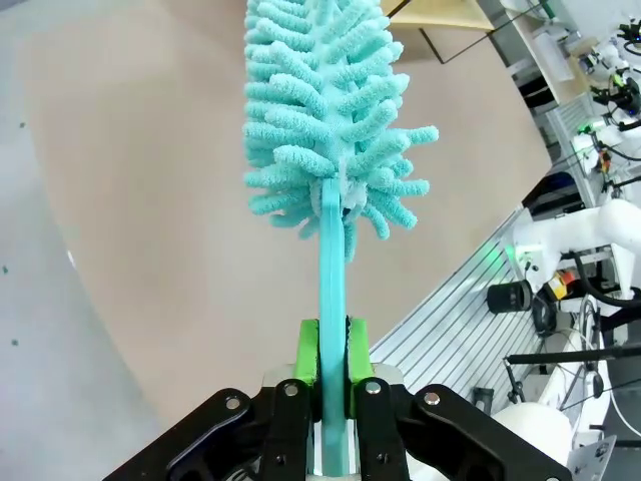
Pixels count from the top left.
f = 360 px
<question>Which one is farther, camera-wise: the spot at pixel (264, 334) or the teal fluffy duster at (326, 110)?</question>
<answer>The spot at pixel (264, 334), by depth.</answer>
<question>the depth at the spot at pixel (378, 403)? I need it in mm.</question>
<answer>Depth: 95 mm.</answer>
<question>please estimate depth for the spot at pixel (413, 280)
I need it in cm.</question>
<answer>Somewhere near 55.7 cm.</answer>
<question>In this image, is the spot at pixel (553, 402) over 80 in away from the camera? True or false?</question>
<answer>false</answer>
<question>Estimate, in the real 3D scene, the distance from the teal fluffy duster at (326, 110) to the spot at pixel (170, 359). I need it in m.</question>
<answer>Roughly 0.328 m in a straight line.</answer>
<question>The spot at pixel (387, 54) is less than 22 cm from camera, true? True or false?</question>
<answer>true</answer>
